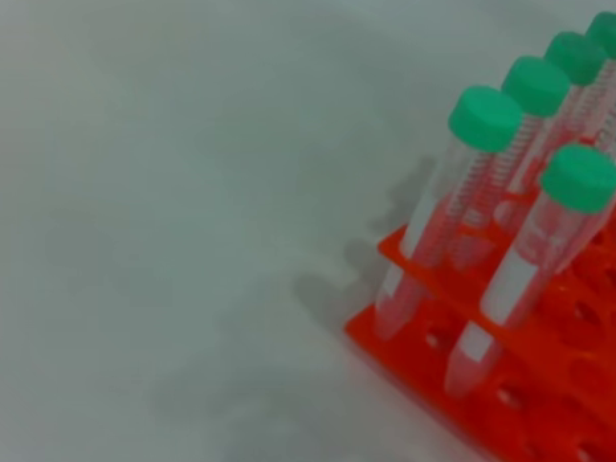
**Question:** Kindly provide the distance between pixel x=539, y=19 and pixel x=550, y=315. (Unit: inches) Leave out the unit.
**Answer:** 14.4

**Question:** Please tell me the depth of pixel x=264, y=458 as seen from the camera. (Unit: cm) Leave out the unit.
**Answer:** 27.3

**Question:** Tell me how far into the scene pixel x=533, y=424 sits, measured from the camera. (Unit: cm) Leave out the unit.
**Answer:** 30.6

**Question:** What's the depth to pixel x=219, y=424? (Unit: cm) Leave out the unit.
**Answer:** 27.8

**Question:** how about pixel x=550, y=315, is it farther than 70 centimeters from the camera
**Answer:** No.

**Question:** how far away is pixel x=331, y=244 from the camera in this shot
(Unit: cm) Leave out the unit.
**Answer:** 36.3

